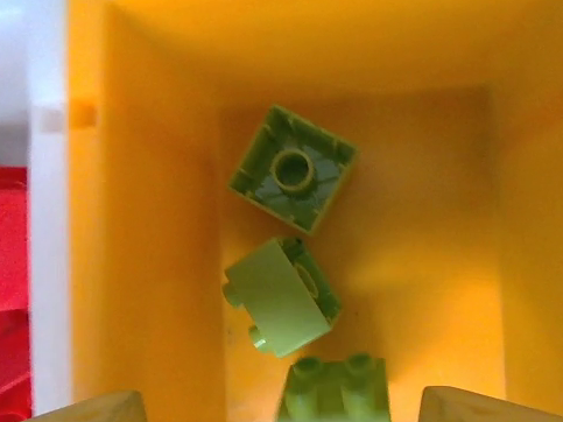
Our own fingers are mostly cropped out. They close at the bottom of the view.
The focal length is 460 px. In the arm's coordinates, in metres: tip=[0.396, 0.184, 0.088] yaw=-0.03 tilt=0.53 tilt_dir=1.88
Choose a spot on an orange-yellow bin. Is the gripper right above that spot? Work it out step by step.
Orange-yellow bin: pixel (122, 248)
Where the gripper would land: (307, 366)
Gap right in the image ≈ -0.035 m
Gap up in the image ≈ 0.034 m
Image right, in the arm's axes = (cos(yaw), sin(yaw)) = (cos(-0.03), sin(-0.03)) = (1.000, -0.030)
Image up, in the arm's axes = (-sin(yaw), cos(yaw)) = (0.030, 1.000)
Move = gap right × image right + gap up × image up = -0.035 × (1.000, -0.030) + 0.034 × (0.030, 1.000) = (-0.034, 0.035) m
Goal = tip + move = (0.396, 0.184) + (-0.034, 0.035) = (0.362, 0.219) m
Length of the move = √((-0.034)² + 0.035²) = 0.049 m
Lined up (within 0.02 m)? 0.049 ≥ 0.02, so no
